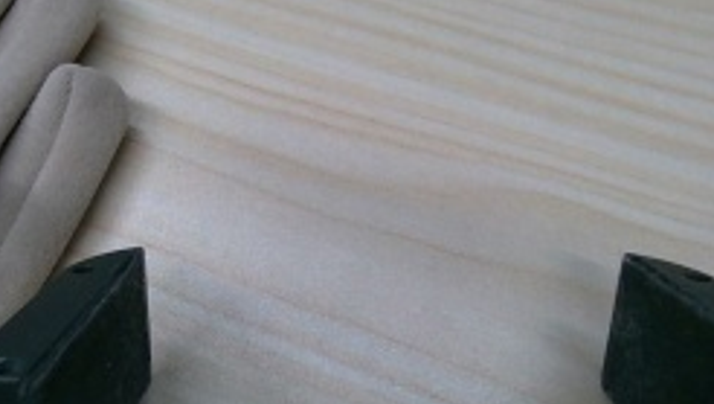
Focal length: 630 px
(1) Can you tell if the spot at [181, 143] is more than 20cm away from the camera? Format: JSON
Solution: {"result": false}
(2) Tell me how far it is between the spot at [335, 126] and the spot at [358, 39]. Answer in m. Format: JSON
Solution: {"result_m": 0.025}
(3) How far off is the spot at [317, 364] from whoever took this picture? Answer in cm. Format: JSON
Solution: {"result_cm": 10.4}
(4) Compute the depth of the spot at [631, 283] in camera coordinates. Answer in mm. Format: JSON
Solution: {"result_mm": 87}
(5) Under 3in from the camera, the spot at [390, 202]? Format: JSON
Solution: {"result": false}
